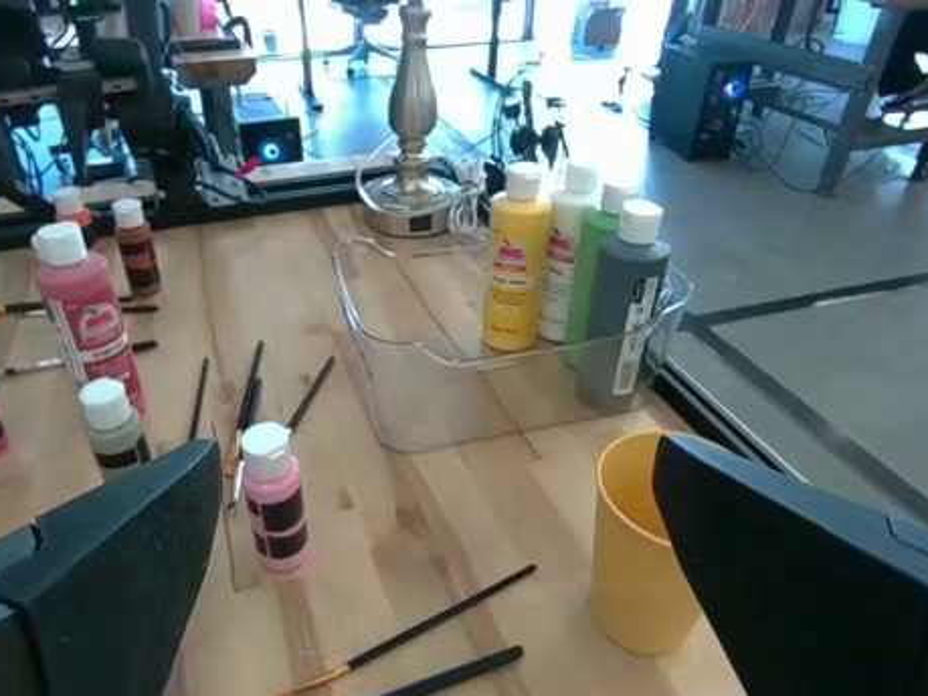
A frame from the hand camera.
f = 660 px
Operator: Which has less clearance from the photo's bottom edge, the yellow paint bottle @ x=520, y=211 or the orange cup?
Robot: the orange cup
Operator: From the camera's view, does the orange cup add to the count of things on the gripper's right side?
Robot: yes
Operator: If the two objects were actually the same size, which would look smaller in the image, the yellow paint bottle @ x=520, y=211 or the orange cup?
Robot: the yellow paint bottle
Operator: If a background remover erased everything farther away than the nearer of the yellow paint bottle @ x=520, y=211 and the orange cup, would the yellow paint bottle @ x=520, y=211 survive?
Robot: no
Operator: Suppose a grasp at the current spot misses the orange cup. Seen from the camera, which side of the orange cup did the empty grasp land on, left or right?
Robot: left
